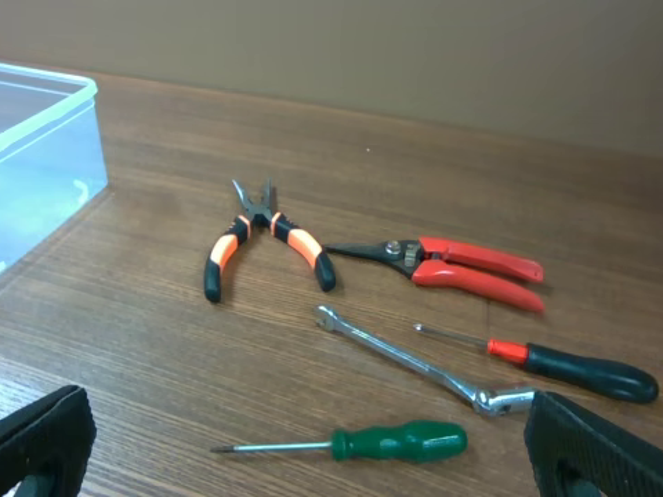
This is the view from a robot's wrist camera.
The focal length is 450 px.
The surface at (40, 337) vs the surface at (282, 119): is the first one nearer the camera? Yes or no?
yes
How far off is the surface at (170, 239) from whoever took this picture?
about 14.6 in
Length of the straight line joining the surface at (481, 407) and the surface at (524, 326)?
about 3.5 in
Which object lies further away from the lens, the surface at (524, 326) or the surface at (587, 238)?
the surface at (587, 238)
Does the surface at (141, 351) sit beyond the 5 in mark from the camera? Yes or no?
yes
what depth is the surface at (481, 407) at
about 10.6 in
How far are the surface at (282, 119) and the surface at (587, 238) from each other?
about 14.6 in
